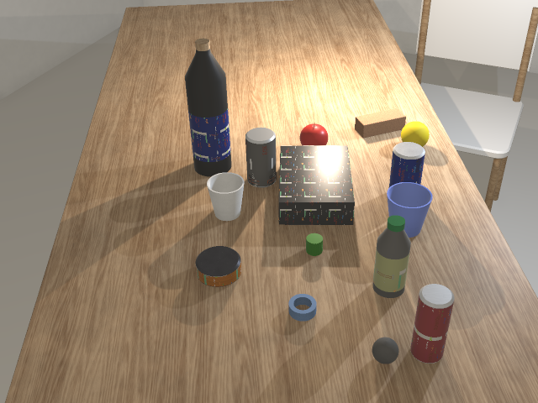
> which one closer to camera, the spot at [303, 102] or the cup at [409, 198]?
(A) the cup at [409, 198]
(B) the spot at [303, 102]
(A)
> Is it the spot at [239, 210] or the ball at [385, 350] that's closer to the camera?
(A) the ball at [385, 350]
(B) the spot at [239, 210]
(A)
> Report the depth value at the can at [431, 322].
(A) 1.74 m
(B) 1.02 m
(B)
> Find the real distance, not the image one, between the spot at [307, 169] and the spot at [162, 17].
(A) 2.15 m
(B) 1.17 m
(B)
